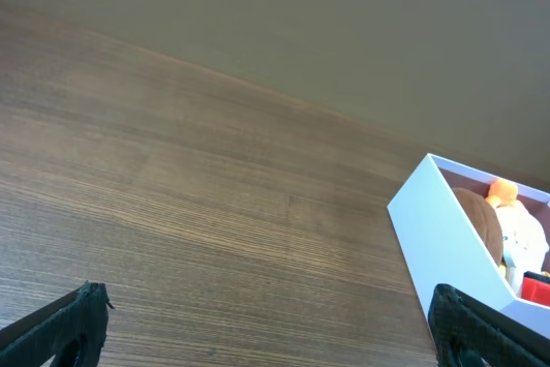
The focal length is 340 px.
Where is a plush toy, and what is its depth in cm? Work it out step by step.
Pixel: (480, 212)
Endpoints: (466, 189), (502, 250)
Size in pixels = sqrt((502 - 466)^2 + (250 - 189)^2) = 71 px
Actual size: about 7.0 cm
Distance from the camera = focal length * actual size / size in pixels = 340 * 7.0 / 71 = 33.5 cm
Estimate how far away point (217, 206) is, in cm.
34.3
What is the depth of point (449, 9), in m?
0.53
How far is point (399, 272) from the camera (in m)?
0.35
